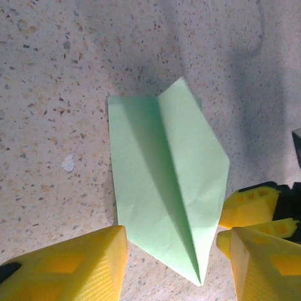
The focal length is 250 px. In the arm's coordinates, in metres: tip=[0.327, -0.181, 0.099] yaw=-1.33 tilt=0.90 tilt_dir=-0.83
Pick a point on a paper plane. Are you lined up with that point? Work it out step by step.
Paper plane: pixel (169, 189)
Where the gripper would land, going straight down: (74, 195)
Gap right in the picture ≈ 0.083 m
Gap up in the picture ≈ -0.010 m, ignoring height (the point only appears above the landing spot because of the viewpoint)
Picture right, in the arm's axes = (cos(yaw), sin(yaw)) = (cos(-1.33), sin(-1.33)) = (0.238, -0.971)
Picture up, in the arm's axes = (-sin(yaw), cos(yaw)) = (0.971, 0.238)
Move = gap right × picture right + gap up × picture up = 0.083 × (0.238, -0.971) + (-0.010) × (0.971, 0.238) = (0.010, -0.083) m
Target = tip + move = (0.327, -0.181) + (0.010, -0.083) = (0.337, -0.264) m
Length of the move = √(0.010² + (-0.083)²) = 0.084 m
Lined up (within 0.02 m)? 0.084 ≥ 0.02, so no
